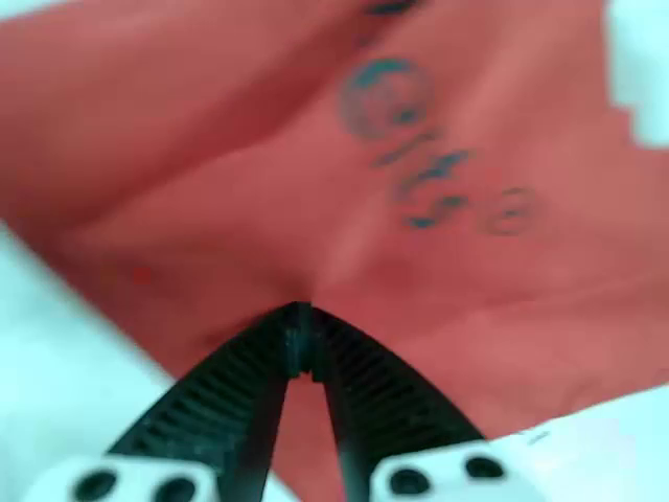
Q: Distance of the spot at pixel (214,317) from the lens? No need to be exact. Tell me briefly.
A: 13 centimeters, roughly.
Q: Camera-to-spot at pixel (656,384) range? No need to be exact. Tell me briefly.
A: The camera is 16 centimeters from the spot at pixel (656,384).
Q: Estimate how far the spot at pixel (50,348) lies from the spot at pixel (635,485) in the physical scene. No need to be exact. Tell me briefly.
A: Straight line: 22 centimeters.
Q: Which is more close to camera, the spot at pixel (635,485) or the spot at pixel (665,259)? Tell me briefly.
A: The spot at pixel (665,259) is the nearer one.
